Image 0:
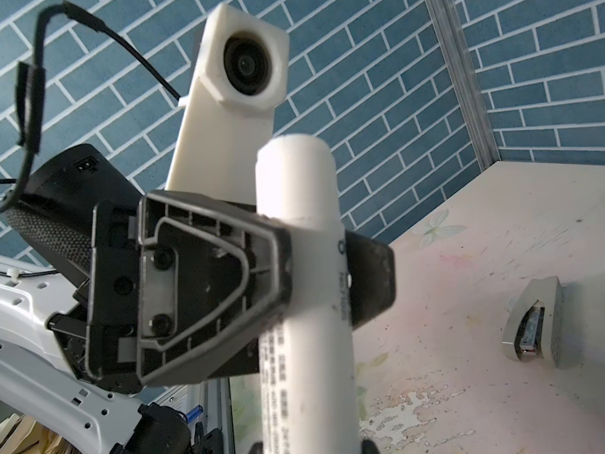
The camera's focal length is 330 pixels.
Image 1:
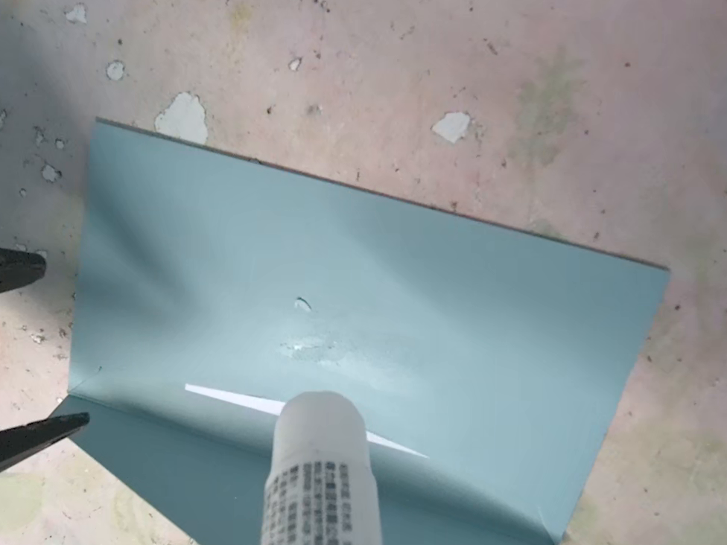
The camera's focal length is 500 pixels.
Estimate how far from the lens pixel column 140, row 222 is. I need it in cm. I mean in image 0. Close to 11.1 centimetres.
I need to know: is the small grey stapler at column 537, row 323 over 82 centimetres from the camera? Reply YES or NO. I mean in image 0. NO.
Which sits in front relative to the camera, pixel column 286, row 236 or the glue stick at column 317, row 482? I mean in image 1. The nearer one is the glue stick at column 317, row 482.
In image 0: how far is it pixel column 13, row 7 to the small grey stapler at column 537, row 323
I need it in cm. 81.5 centimetres
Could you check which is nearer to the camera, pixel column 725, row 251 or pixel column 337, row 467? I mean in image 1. I'd say pixel column 337, row 467.
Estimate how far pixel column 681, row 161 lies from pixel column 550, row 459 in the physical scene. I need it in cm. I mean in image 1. Around 10.9 centimetres, point to point.
